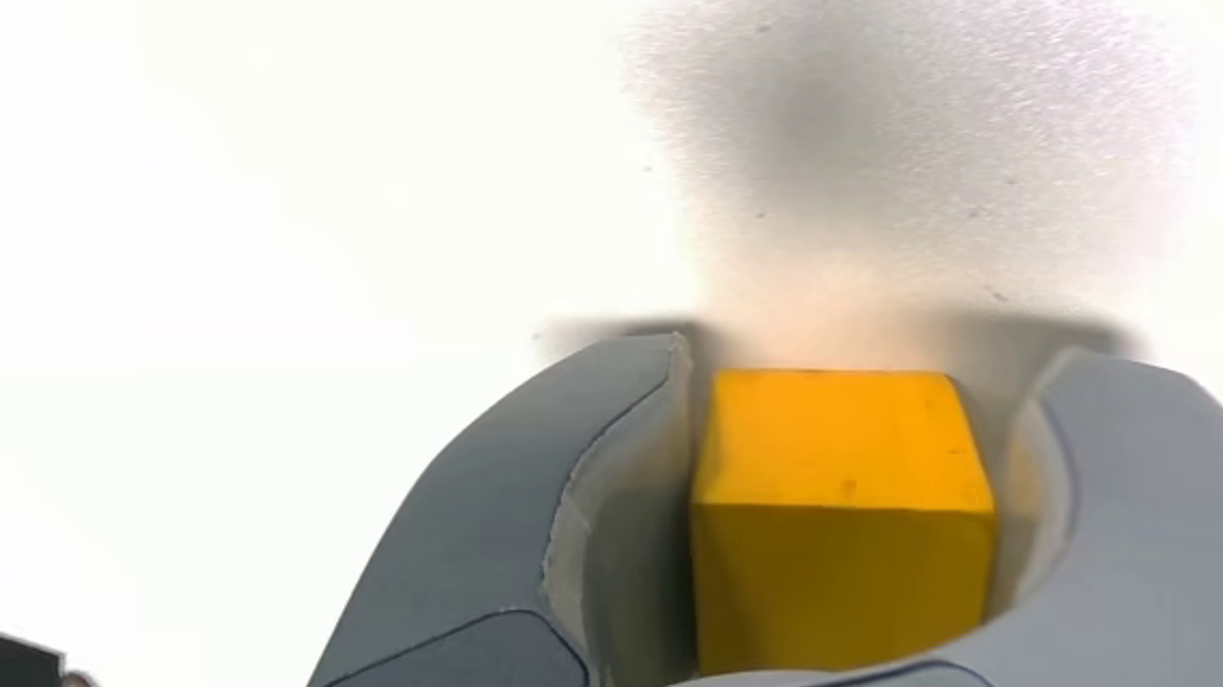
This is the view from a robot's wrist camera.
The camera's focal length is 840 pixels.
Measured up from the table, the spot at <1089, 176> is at zero millimetres.
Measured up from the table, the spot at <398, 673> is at eighty-two millimetres.
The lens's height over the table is one hundred thirty millimetres.
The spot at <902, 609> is forty-two millimetres above the table.
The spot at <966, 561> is forty-one millimetres above the table.
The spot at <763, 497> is thirty-eight millimetres above the table.
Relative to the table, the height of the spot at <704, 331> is zero millimetres.
